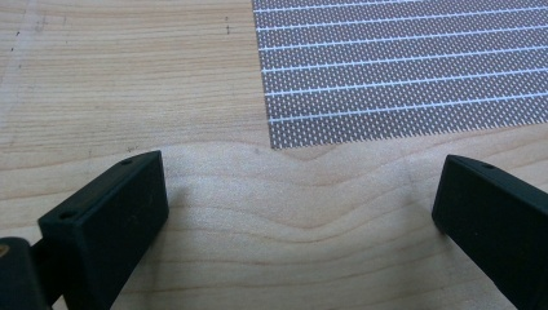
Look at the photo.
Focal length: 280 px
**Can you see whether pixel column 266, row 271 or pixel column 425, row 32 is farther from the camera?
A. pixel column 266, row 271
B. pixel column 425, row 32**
B.

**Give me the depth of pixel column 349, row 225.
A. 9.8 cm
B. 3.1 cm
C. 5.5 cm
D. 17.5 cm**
A.

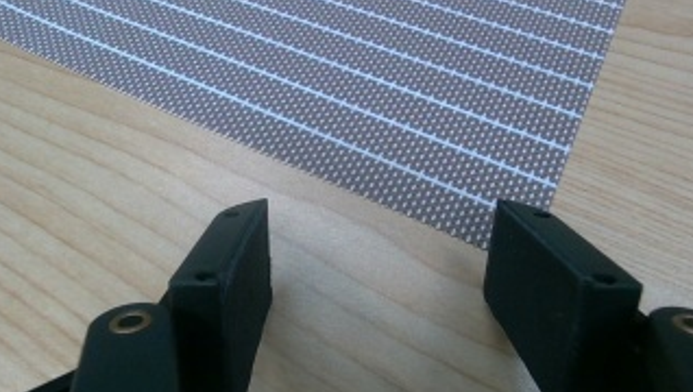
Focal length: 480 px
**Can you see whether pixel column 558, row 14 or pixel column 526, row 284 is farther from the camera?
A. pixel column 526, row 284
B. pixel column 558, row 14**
B.

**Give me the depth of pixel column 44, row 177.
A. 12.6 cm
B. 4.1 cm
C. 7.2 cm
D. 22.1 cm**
A.

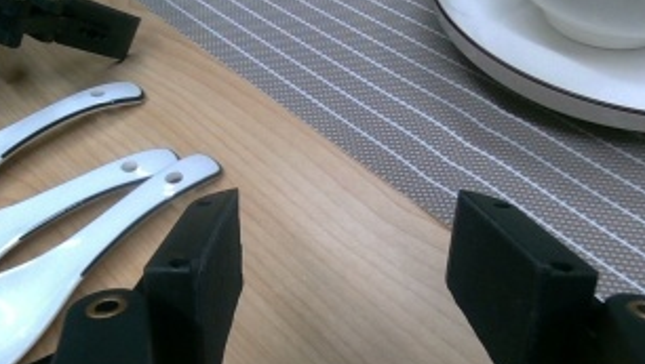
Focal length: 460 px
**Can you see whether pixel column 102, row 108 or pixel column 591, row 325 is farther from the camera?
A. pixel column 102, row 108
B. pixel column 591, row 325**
A.

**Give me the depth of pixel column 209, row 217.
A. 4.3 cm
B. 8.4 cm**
B.

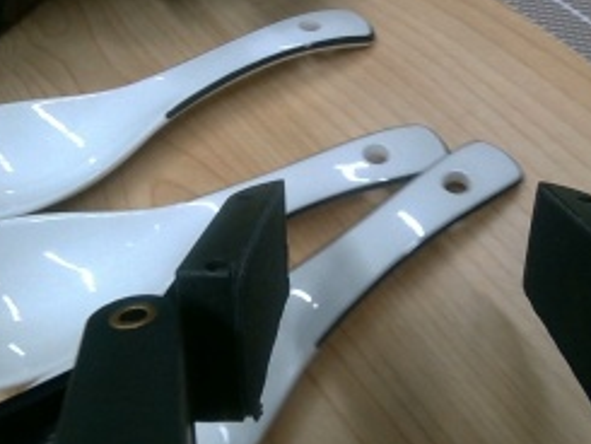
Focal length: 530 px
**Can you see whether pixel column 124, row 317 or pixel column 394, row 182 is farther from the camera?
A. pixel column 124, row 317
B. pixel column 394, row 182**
B.

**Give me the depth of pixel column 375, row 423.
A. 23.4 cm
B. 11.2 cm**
B.

